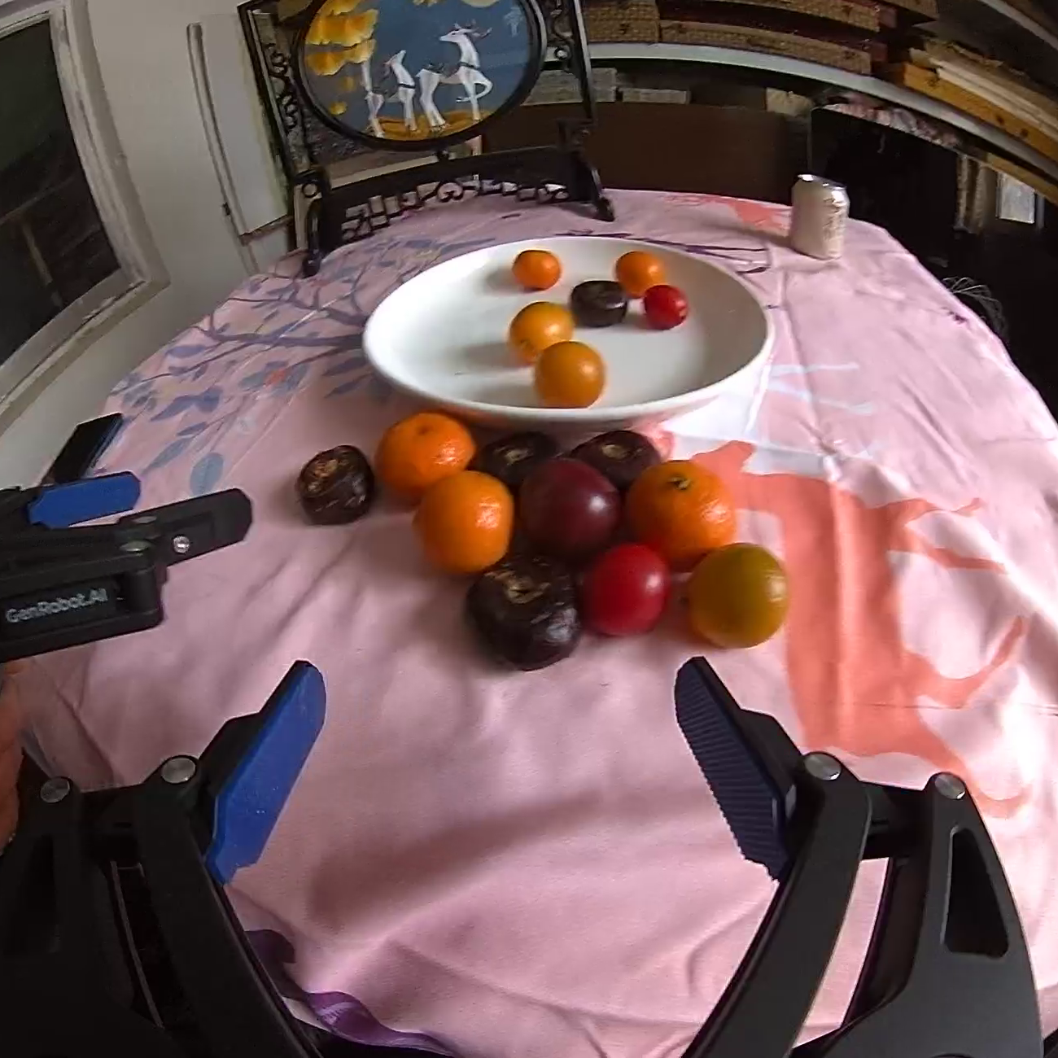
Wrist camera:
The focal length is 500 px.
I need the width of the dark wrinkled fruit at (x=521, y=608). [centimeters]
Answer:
3.6 centimeters
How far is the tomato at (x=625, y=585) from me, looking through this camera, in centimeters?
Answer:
16.2 centimeters
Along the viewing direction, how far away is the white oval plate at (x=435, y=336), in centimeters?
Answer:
32.5 centimeters
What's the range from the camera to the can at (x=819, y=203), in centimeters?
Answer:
35.7 centimeters
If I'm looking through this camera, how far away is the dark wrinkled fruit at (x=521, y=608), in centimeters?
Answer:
16.7 centimeters
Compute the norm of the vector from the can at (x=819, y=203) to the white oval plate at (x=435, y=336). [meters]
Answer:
0.428 meters
